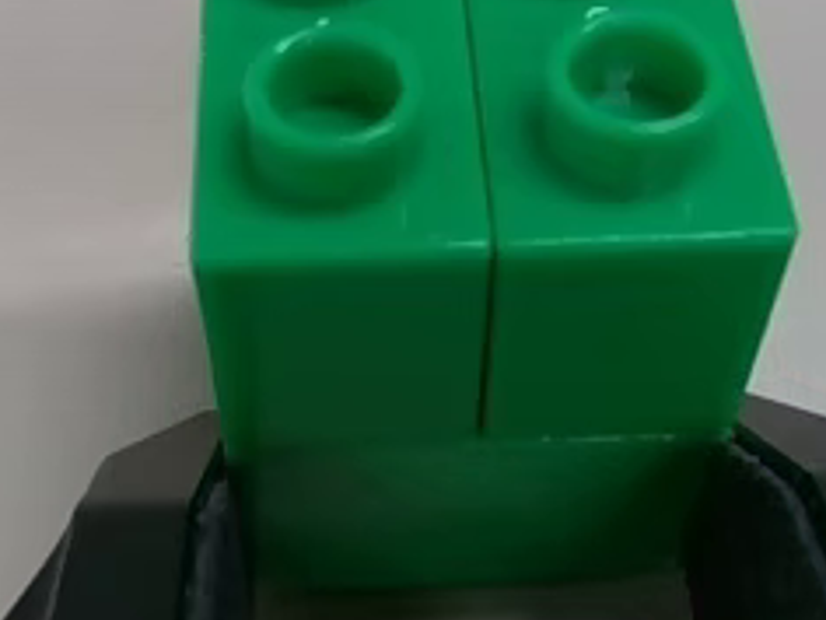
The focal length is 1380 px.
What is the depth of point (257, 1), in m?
0.088
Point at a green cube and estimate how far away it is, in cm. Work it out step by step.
Position in the image: (344, 246)
Edges: (199, 162), (477, 131)
Span in pixels = sqrt((477 - 199)^2 + (162 - 131)^2) = 280 px
Actual span ≈ 1.6 cm
Depth = focal length * actual span / span in pixels = 1380 * 1.6 / 280 = 7.9 cm
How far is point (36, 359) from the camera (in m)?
0.109
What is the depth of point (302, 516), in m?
0.096
